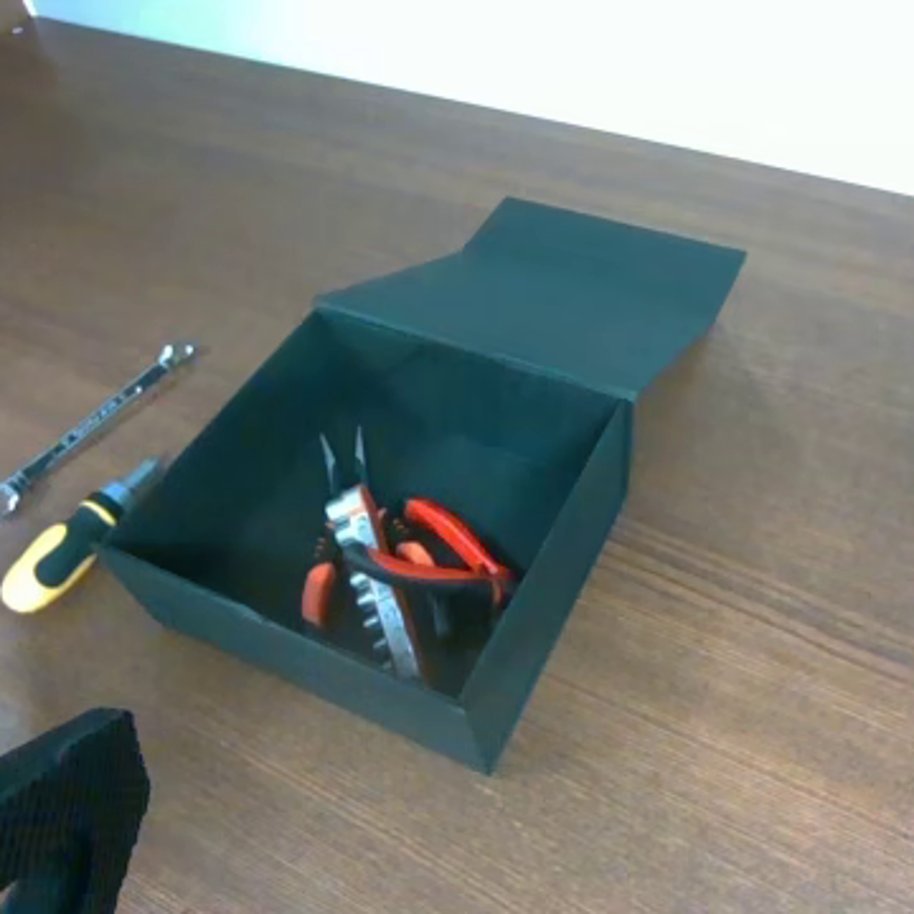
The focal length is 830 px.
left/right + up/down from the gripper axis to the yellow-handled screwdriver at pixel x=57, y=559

Left: 10.3 in / down: 6.5 in.

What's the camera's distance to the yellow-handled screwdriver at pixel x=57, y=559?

17.4 in.

